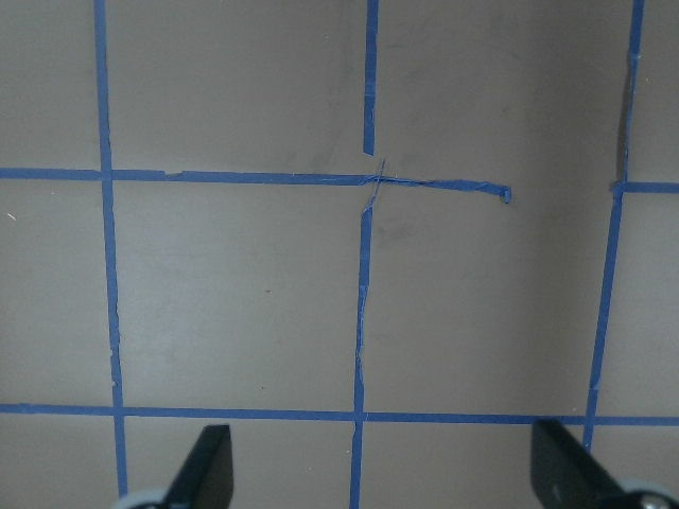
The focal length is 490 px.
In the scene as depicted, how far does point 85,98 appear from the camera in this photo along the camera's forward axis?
1.467 feet

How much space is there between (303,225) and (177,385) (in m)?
0.207

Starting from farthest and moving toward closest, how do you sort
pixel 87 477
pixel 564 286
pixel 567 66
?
pixel 87 477 → pixel 564 286 → pixel 567 66

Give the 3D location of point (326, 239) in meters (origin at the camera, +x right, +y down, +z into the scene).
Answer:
(-0.014, -0.017, 0.470)

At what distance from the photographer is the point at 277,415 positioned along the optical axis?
501mm

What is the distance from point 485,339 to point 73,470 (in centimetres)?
44.4

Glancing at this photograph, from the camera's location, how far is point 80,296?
18.84 inches

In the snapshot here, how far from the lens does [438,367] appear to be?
0.493m

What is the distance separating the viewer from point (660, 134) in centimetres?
45.4

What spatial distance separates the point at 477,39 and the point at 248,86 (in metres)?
0.210

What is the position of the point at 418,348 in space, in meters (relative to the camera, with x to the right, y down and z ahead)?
(0.077, 0.091, 0.489)

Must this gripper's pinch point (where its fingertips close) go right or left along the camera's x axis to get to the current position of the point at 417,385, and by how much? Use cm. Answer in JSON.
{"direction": "right", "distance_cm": 6.5}

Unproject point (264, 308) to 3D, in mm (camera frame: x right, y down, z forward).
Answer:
(-74, 50, 482)

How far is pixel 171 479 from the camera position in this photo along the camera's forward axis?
0.513 metres

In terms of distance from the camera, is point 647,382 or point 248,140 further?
point 647,382

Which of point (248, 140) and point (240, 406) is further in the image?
point (240, 406)

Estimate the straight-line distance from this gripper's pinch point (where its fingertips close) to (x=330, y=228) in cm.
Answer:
32.0

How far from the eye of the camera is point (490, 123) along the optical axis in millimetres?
452

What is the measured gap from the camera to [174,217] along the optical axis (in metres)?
0.466

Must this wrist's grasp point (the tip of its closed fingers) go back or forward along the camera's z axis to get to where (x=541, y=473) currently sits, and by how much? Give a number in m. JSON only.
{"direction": "back", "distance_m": 0.022}

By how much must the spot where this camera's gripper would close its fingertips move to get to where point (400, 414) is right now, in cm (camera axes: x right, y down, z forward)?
(4.8, 10.3, 34.1)

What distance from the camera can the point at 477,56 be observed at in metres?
0.442

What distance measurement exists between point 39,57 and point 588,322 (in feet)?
1.877

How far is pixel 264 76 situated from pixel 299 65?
1.31 inches

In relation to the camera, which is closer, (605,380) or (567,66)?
(567,66)

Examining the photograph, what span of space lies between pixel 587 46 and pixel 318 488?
1.646 feet

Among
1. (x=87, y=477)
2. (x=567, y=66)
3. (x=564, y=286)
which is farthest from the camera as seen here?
(x=87, y=477)
